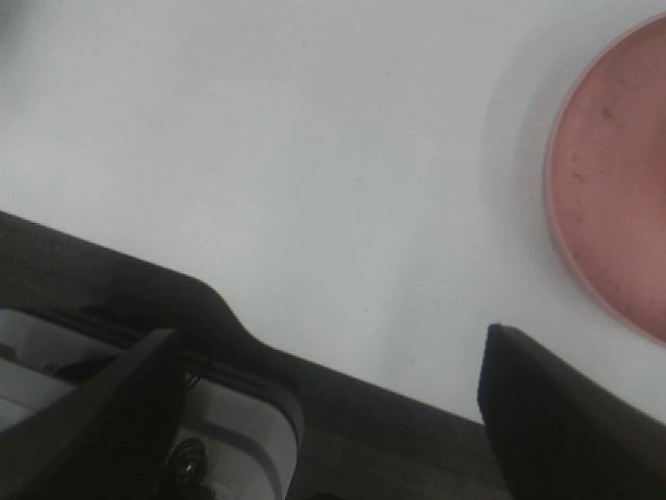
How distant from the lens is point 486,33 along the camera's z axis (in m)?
0.327

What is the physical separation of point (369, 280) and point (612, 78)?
186mm

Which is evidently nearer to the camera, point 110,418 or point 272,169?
point 110,418

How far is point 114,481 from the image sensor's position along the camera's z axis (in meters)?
0.085

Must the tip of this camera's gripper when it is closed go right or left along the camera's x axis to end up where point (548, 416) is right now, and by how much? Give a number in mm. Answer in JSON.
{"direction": "right", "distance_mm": 37}

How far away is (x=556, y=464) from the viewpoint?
3.47 inches

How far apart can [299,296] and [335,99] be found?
4.96 inches

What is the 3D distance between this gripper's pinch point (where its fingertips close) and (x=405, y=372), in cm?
20.4

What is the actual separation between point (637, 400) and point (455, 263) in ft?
0.428

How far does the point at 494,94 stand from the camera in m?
0.324

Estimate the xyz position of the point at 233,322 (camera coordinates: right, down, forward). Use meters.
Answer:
(-0.063, 0.058, 0.328)

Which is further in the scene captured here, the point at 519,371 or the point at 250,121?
the point at 250,121

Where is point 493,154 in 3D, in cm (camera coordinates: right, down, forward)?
(9.9, -4.7, 32.2)

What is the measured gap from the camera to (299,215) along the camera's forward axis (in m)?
0.325

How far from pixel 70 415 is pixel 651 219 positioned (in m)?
0.327

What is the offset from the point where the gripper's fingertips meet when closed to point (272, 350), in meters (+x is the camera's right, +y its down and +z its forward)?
(-0.039, 0.044, 0.206)

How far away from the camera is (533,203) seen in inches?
12.55

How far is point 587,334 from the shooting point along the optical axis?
0.311m

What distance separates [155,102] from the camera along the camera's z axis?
33.5 cm

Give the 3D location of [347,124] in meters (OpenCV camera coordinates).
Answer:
(0.009, -0.067, 0.328)

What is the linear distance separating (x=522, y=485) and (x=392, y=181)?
0.237 meters

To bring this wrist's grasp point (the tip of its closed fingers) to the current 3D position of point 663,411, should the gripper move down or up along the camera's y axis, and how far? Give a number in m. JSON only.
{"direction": "down", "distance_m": 0.074}

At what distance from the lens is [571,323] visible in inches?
12.27

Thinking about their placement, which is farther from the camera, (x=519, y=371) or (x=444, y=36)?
(x=444, y=36)

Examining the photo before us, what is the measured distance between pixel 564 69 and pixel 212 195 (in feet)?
0.760
